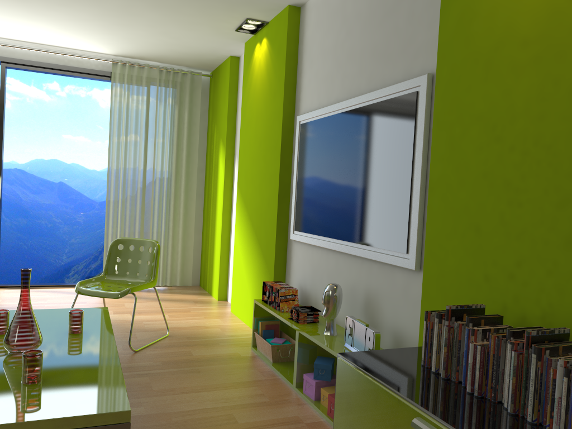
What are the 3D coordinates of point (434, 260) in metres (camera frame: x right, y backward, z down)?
(0.64, -2.13, 0.20)

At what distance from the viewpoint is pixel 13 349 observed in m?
2.30

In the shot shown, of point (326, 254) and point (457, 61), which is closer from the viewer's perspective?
point (457, 61)

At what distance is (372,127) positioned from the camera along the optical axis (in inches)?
109

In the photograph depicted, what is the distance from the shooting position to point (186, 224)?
5957 mm

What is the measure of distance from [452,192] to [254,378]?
181cm

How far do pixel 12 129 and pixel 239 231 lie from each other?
27.3 ft

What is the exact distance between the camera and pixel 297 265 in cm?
371

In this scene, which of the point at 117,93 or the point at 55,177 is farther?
the point at 55,177

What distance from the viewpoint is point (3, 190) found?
35.1 feet

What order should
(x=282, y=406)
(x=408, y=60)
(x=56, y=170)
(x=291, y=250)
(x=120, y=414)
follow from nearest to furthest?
(x=120, y=414), (x=408, y=60), (x=282, y=406), (x=291, y=250), (x=56, y=170)

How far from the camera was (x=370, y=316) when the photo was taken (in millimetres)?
2764

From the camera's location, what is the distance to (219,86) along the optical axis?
18.6 feet

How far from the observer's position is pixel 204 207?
6.12 meters

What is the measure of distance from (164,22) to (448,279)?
350 centimetres

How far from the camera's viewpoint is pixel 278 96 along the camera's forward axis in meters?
3.93

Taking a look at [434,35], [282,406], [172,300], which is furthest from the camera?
[172,300]

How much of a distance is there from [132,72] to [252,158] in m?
2.18

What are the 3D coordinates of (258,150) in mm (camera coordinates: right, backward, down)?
(-241, -4324, -558)

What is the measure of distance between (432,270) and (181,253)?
4.24 metres

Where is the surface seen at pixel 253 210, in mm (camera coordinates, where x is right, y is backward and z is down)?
(-284, -4374, -32)

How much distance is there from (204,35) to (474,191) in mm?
3498

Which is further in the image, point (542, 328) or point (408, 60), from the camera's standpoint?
point (408, 60)
